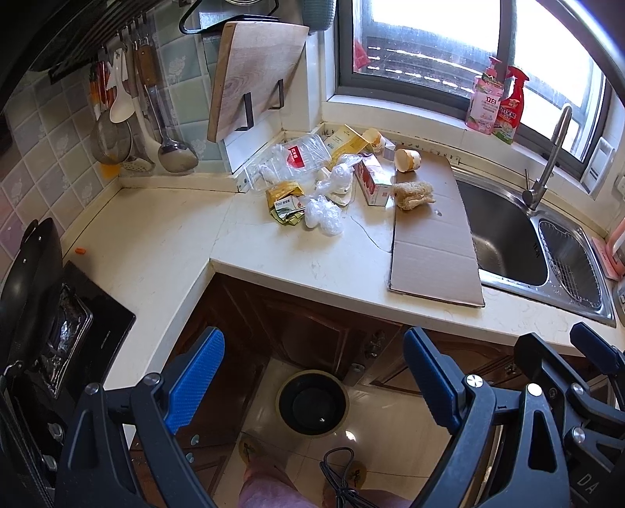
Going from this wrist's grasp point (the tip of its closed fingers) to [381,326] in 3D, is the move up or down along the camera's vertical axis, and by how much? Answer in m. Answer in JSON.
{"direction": "down", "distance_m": 0.068}

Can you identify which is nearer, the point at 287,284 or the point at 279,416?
the point at 287,284

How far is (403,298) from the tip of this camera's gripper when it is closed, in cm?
24.2

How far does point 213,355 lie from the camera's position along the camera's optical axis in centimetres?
10.1

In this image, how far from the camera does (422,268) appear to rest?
353mm

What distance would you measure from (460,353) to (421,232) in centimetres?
26.8

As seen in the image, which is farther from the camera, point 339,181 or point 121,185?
point 121,185

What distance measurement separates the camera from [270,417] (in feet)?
2.771

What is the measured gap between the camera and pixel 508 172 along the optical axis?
531 mm

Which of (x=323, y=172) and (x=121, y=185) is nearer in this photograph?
(x=323, y=172)

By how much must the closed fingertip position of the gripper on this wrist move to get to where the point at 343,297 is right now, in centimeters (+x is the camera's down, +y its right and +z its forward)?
(1.3, 4.7, 21.2)

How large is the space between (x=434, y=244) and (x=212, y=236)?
15.93 inches

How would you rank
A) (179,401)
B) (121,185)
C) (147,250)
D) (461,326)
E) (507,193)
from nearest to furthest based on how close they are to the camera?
1. (179,401)
2. (461,326)
3. (147,250)
4. (507,193)
5. (121,185)

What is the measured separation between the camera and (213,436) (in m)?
0.549

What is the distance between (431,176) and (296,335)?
523 mm

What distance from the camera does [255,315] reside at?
1.894ft

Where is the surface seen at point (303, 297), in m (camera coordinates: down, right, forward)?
(0.054, -0.012, 0.385)

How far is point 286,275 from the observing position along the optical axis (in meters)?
0.366

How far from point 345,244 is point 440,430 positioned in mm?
980

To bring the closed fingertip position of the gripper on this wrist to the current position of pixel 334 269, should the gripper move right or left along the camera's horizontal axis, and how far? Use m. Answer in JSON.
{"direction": "right", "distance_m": 0.036}

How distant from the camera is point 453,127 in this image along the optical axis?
53.1 cm

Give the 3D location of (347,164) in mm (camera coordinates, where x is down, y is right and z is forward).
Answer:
(-200, 73, 451)

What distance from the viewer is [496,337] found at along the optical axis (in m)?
0.293

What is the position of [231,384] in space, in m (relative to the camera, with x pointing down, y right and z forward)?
(0.366, -0.242, 0.646)

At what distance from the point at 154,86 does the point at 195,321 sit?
1.598 feet

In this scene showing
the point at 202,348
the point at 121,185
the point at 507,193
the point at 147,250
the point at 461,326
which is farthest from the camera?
the point at 121,185

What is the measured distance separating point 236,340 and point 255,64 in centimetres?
65.2
